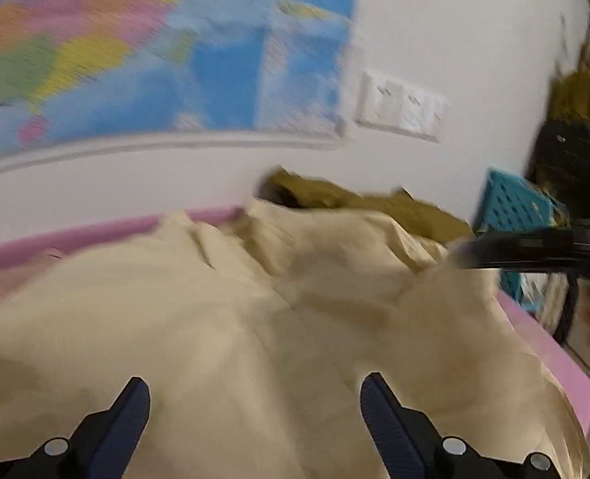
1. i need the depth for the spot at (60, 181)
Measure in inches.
About 12.8 inches.
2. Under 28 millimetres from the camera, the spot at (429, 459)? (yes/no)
No.
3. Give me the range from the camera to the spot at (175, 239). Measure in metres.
About 0.358 metres.
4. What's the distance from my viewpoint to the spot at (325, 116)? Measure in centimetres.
About 49.6 centimetres.
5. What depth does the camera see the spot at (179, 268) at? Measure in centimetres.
About 32.0 centimetres.
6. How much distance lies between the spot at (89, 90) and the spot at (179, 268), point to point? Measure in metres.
About 0.235 metres.
